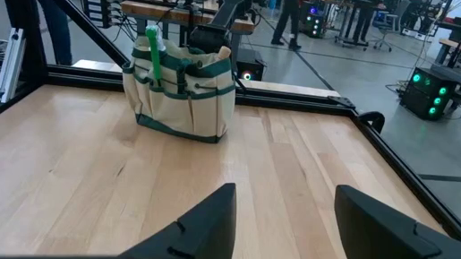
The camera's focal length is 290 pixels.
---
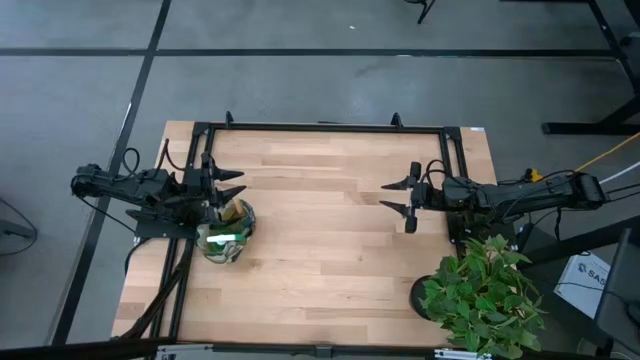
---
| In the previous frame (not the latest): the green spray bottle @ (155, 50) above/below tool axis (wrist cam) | 4.0 cm up |
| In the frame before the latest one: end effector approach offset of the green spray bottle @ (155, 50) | 35.2 cm |
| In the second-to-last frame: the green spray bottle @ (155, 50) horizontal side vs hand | left |
